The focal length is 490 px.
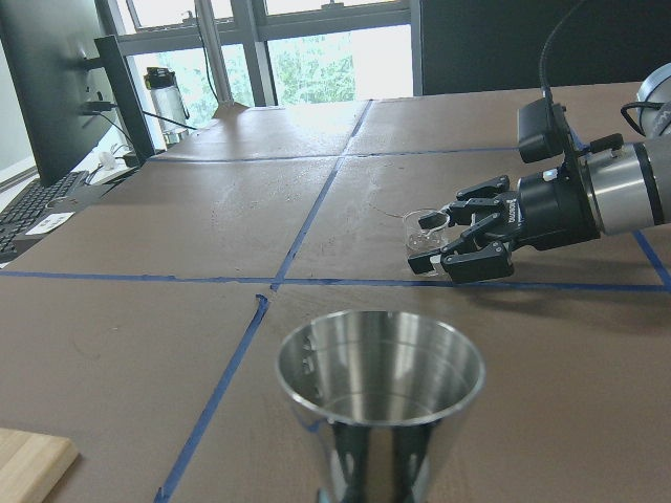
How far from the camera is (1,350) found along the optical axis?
0.502m

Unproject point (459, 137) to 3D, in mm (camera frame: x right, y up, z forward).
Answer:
(227, 214, 894)

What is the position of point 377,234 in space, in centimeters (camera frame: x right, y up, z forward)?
(5.4, 2.6, 62.1)

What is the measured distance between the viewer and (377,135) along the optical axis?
0.960 metres

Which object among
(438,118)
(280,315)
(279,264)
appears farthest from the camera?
(438,118)

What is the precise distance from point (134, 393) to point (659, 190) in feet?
1.528

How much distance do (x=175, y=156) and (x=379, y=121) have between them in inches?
16.97

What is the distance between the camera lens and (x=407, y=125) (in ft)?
3.274

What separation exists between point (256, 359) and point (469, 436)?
0.197 meters

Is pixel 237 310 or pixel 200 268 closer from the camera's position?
pixel 237 310

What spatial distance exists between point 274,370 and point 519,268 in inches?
10.97

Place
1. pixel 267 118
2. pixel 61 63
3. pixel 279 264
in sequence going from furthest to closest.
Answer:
1. pixel 267 118
2. pixel 61 63
3. pixel 279 264

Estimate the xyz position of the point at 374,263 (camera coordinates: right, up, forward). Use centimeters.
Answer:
(4.5, -1.1, 56.3)

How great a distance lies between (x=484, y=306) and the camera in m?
0.473

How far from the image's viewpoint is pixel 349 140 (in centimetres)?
95.6

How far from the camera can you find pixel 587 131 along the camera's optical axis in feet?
2.777

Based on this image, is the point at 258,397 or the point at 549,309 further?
the point at 549,309

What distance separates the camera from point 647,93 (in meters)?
0.483

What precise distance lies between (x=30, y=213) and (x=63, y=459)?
2.795ft

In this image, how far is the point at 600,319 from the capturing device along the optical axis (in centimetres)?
43.7

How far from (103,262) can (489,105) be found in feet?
2.721

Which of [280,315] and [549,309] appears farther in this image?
[280,315]

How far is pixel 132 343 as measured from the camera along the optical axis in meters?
0.487
